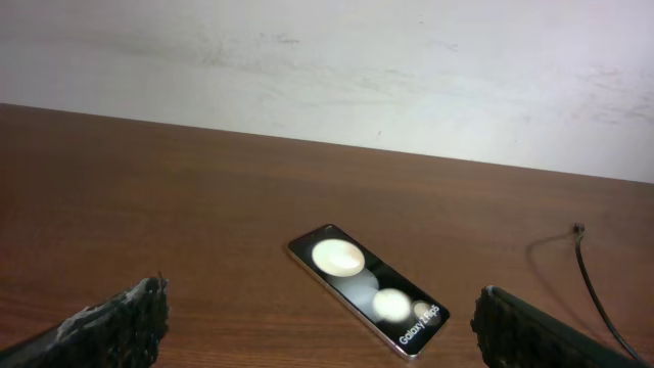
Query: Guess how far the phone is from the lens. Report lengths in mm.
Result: 303 mm
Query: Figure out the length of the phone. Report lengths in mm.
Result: 164 mm
